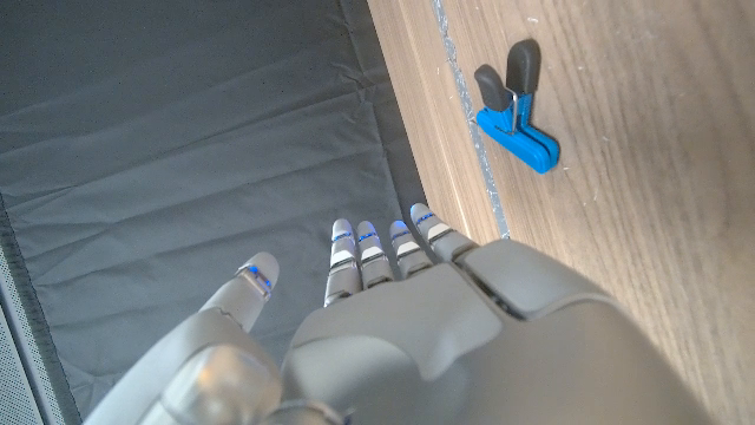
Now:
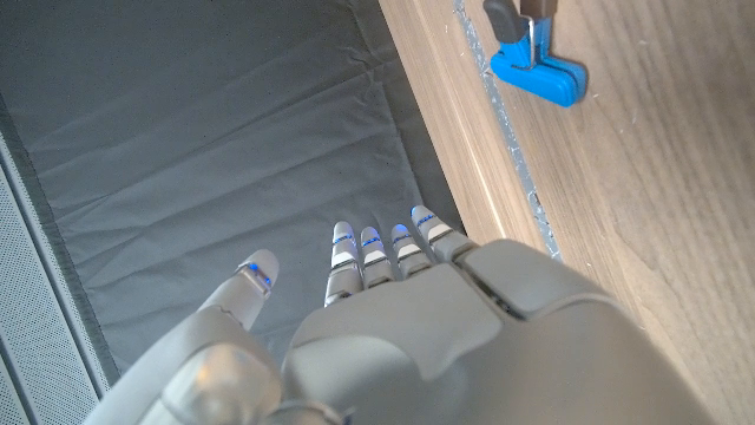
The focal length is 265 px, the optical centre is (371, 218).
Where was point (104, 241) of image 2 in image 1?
[62, 235]
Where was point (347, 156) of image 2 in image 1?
[333, 170]
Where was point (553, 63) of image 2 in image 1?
[532, 133]
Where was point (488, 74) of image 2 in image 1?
[474, 123]
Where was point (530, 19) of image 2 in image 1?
[514, 93]
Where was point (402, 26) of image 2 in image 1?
[396, 55]
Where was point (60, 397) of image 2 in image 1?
out of view
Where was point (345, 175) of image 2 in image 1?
[329, 189]
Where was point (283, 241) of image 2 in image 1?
[261, 249]
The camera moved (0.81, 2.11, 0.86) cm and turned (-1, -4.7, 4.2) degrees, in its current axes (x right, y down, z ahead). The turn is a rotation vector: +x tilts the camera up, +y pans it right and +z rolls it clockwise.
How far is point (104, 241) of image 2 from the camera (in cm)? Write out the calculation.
Match in image 1: (62, 235)
Lens distortion: small
Without the rotation = (62, 235) rotated by (1, 4.7, -4.2) degrees = (111, 249)
Disparity in y = 249 - 241 = 8 px, too small to triangulate
Depth ~ 59.7 cm
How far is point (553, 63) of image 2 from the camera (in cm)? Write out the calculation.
Match in image 1: (532, 133)
Lens distortion: small, but non-square pixels can throw off triangulation
Depth ~ 15.3 cm
